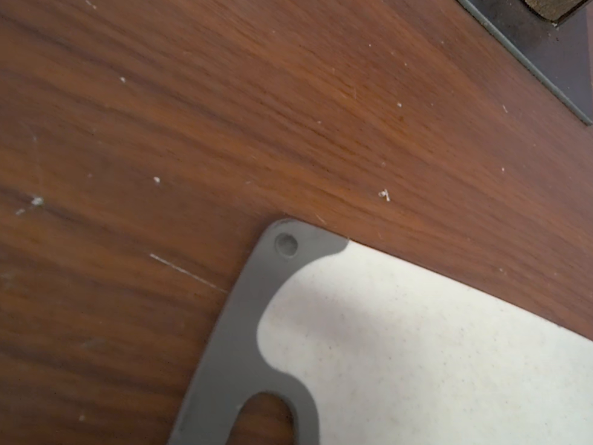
Depth-wise, which is further back, the spot at pixel column 493, row 178 or the spot at pixel column 278, row 214? Reply in plain English.
The spot at pixel column 493, row 178 is farther.
How much farther from the viewer is the spot at pixel column 288, row 55 than the spot at pixel column 145, row 162, in centimetres? A rough figure will do. Reply in plain English.
By about 4 cm.
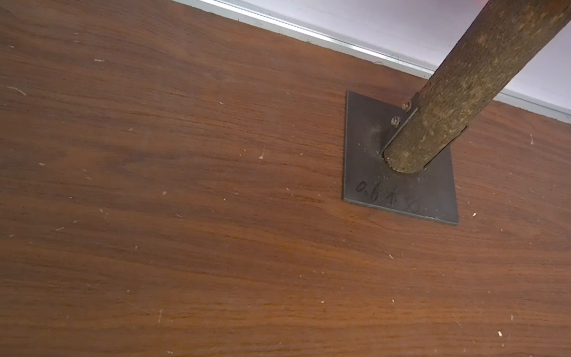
Depth-wise, which is further back, the spot at pixel column 211, row 255 or the spot at pixel column 279, row 146? Reply in plain English.
The spot at pixel column 279, row 146 is farther.
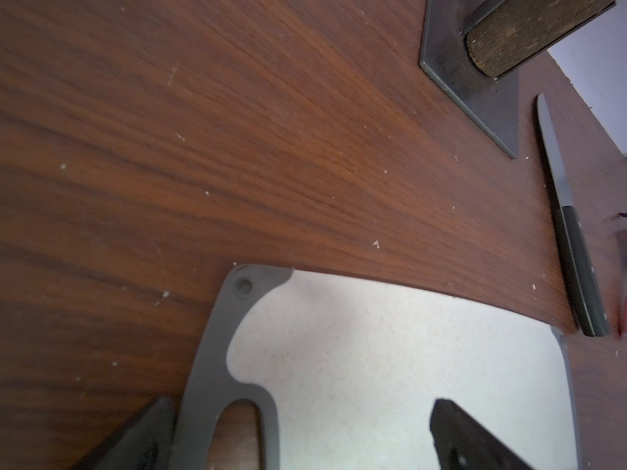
Depth-wise, which is further back, the spot at pixel column 312, row 301 or the spot at pixel column 165, row 188? Reply in plain English.
The spot at pixel column 312, row 301 is farther.
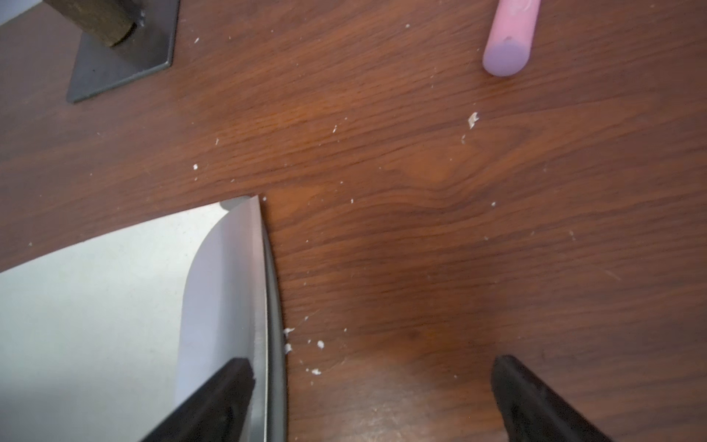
Depth-wise, which is further back, the spot at pixel column 536, row 331 or the spot at pixel column 229, row 382? Reply in plain English.
The spot at pixel column 536, row 331 is farther.
